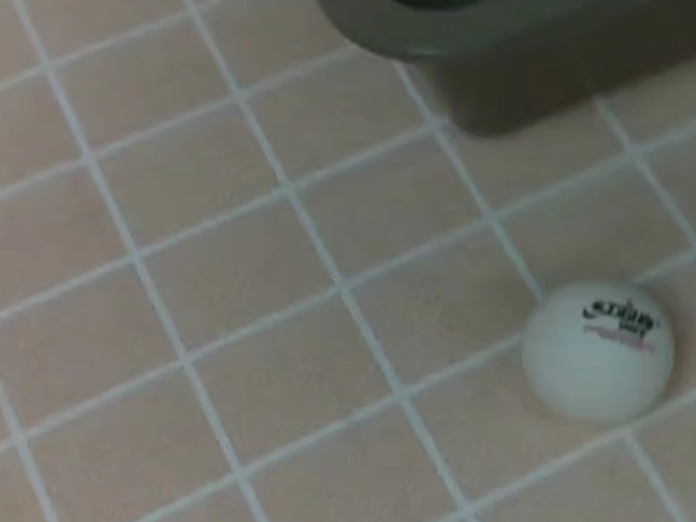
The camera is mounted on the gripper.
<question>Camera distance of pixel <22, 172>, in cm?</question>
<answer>47.5cm</answer>
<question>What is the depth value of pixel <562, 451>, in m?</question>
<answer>0.406m</answer>
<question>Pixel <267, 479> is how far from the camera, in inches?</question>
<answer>16.4in</answer>
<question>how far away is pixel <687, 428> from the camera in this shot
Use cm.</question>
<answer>40.4cm</answer>
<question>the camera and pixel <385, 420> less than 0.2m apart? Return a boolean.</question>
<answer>False</answer>
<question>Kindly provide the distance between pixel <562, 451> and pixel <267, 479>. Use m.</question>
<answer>0.075m</answer>
